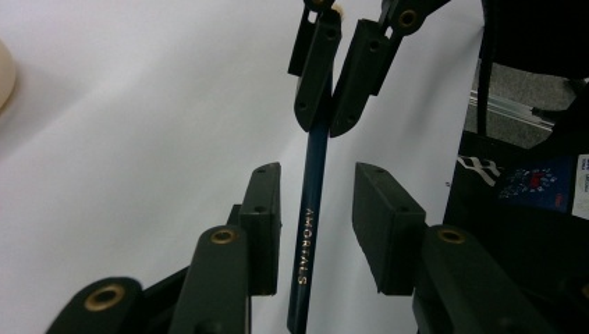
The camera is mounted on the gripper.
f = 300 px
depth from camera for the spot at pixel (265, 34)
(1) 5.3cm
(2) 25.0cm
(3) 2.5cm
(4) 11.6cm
(2)
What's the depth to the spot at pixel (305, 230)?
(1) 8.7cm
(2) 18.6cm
(1)
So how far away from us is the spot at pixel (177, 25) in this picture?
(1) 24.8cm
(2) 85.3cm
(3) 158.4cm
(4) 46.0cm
(1)
